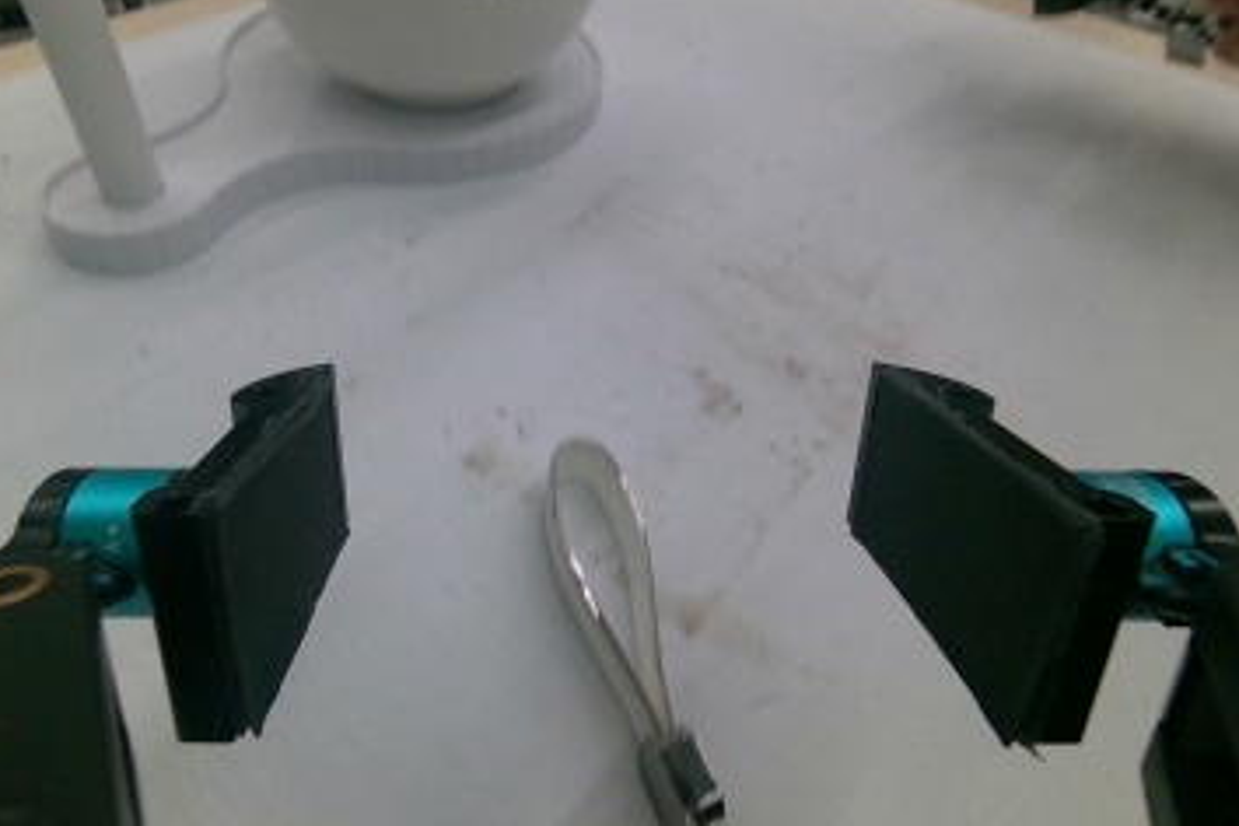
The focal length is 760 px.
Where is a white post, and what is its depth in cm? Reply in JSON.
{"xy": [117, 117], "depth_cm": 23.5}
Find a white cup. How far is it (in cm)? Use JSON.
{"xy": [432, 47], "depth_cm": 26.6}
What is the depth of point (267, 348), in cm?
23.1
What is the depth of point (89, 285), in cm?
24.4
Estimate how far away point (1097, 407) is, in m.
0.240
